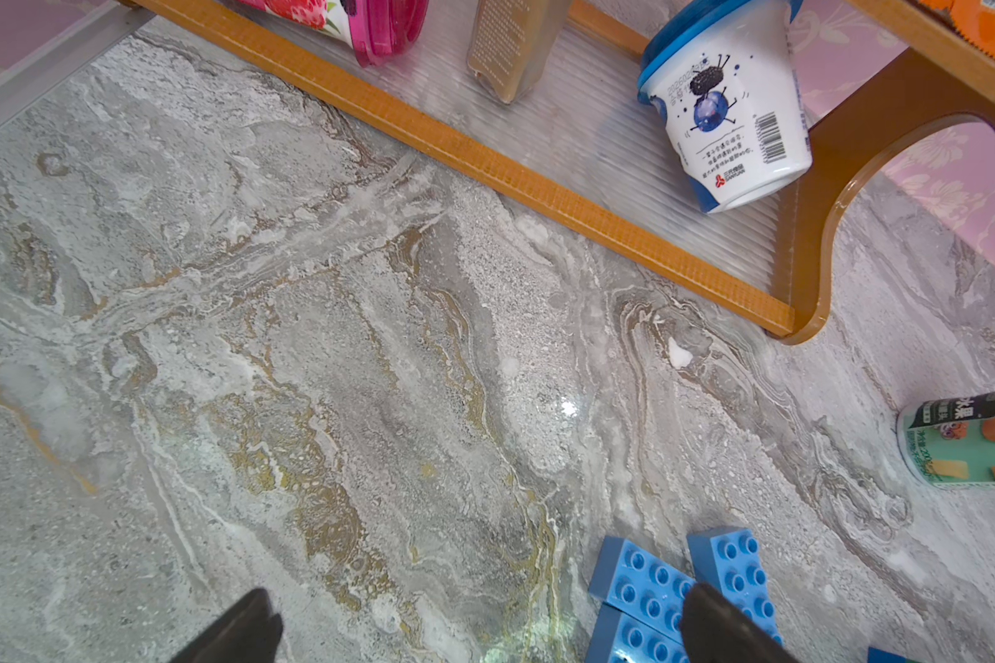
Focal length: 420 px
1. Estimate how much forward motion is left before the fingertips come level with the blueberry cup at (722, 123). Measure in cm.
Estimated 24.2 centimeters.
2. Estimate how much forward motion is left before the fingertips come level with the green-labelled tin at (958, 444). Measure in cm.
Estimated 17.9 centimeters.
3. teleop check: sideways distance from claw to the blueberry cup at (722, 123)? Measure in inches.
From here, 6.1 inches right.
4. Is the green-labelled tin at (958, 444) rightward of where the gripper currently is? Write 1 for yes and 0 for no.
1
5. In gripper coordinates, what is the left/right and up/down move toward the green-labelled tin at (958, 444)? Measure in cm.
Move the gripper 33.9 centimeters right and 9.2 centimeters down.
